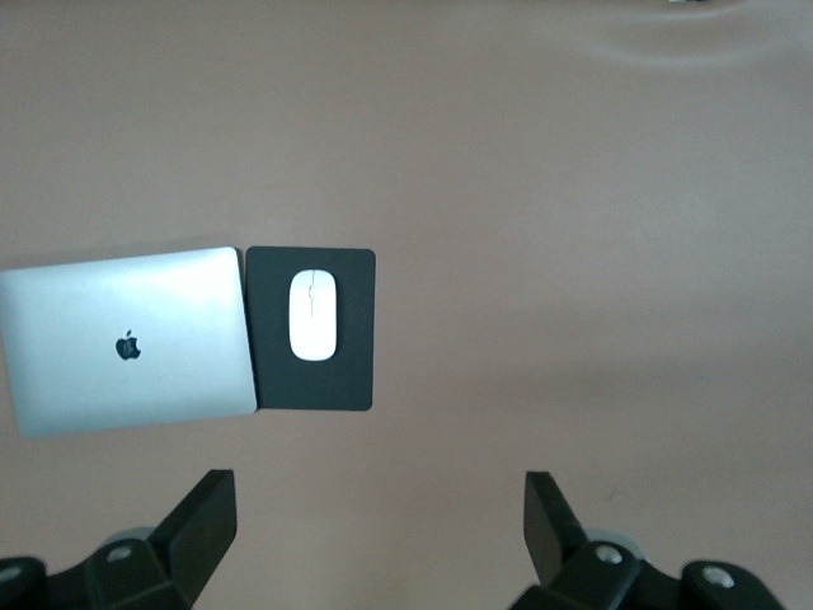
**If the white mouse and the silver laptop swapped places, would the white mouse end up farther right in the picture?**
no

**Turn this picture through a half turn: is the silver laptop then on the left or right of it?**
right

